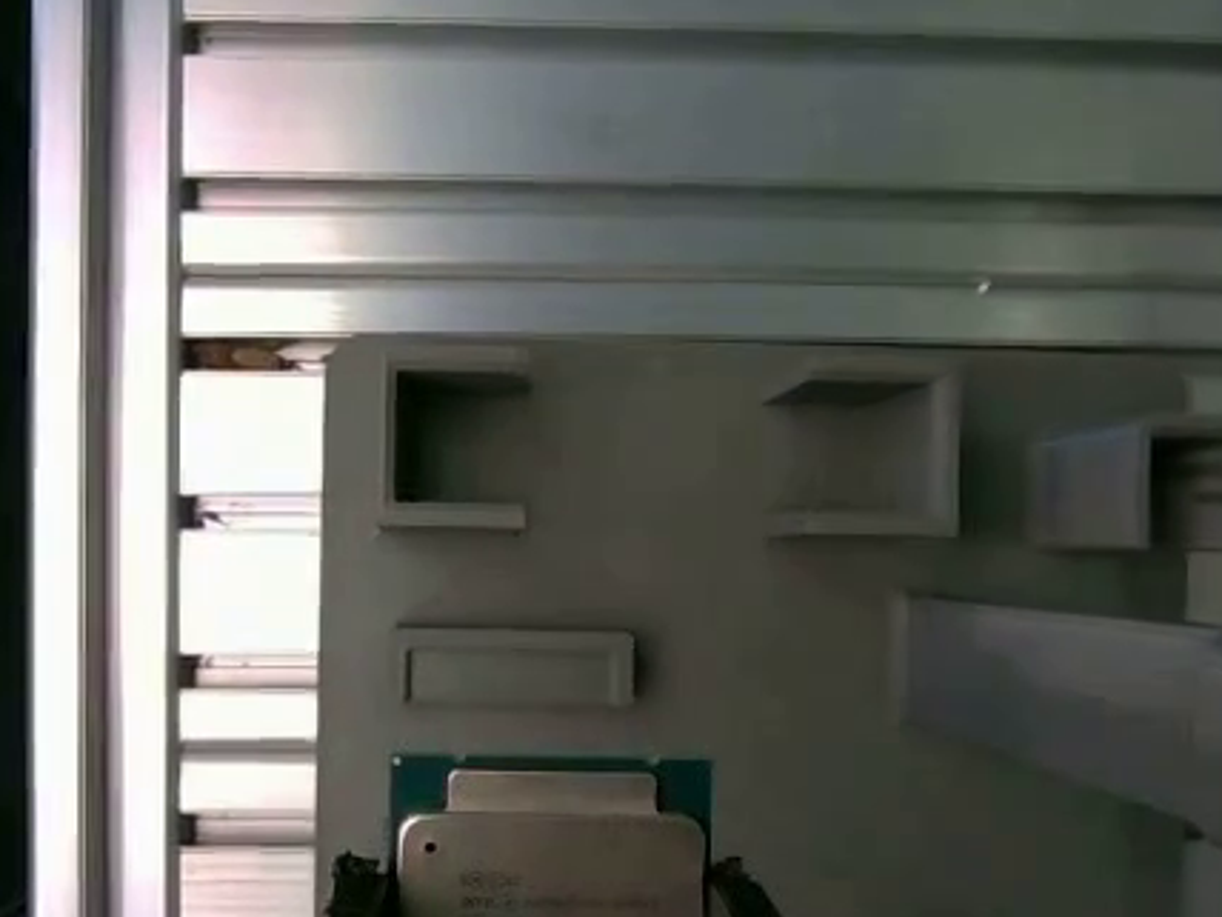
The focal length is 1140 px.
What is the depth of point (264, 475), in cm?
28.3
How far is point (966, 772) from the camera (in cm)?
28.0
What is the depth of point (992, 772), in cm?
28.0
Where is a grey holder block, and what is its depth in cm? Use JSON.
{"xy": [872, 421], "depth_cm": 27.7}
